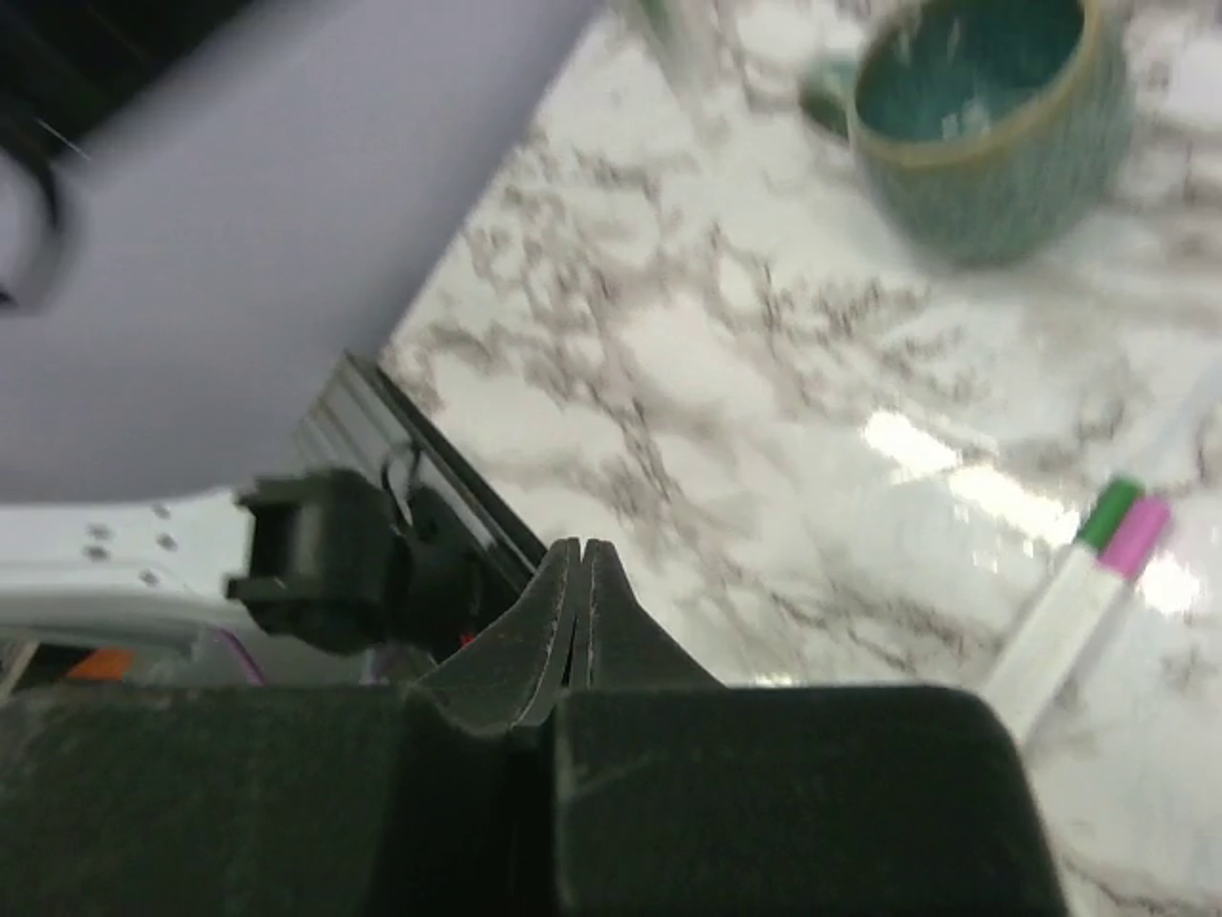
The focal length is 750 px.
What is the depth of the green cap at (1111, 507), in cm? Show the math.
Real size ≈ 3.0 cm
Edges: (1086, 544), (1131, 480)
Apparent size = sqrt((1131 - 1086)^2 + (544 - 480)^2) = 78 px
Depth = focal length * real size / apparent size = 750 * 3.0 / 78 = 28.8 cm
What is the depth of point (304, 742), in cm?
3.3
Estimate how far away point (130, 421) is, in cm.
59.0
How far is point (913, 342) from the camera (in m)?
0.356
